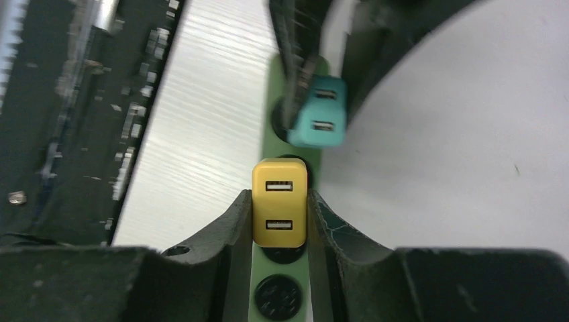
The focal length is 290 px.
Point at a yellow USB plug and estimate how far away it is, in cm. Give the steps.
Position in the image: (279, 174)
Opposite edges: (279, 158), (279, 247)
Size in the image = 247 - 158 = 89 px
Actual size: about 4.1 cm
Distance = focal length * actual size / size in the image = 290 * 4.1 / 89 = 13.4 cm
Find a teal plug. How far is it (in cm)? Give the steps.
Position in the image: (319, 130)
Opposite edges: (315, 147), (320, 76)
Size in the image = sqrt((320 - 315)^2 + (147 - 76)^2) = 71 px
Actual size: about 4.0 cm
Distance = focal length * actual size / size in the image = 290 * 4.0 / 71 = 16.3 cm
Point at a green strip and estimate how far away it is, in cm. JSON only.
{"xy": [277, 147], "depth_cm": 21.0}
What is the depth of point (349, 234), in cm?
8.8
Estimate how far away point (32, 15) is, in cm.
23.3
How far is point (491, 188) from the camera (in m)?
0.245
